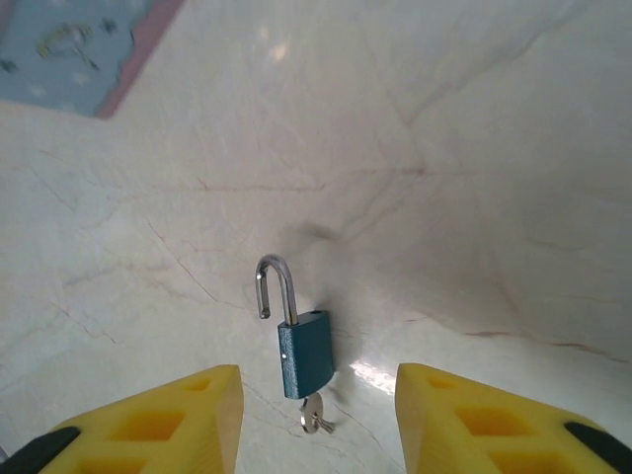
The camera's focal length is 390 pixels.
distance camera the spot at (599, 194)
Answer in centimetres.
Depth: 10.1 cm.
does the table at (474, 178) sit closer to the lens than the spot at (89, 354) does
yep
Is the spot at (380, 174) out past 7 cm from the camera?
yep
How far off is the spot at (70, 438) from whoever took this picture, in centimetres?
6.2 cm or so.
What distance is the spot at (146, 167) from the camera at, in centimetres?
Roughly 19.6 cm from the viewpoint.
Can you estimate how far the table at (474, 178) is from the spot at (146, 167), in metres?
0.155 m or so.
